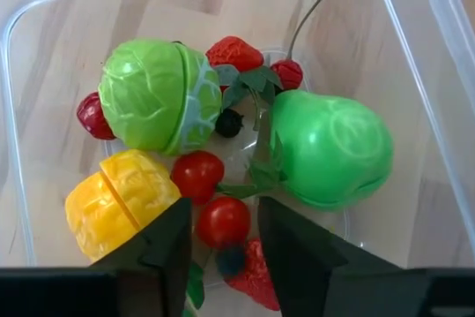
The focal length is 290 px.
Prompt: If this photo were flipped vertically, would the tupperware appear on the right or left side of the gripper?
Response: right

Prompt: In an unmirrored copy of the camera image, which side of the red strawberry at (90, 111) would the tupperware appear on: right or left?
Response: right

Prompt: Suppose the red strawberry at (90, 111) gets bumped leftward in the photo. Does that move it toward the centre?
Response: no

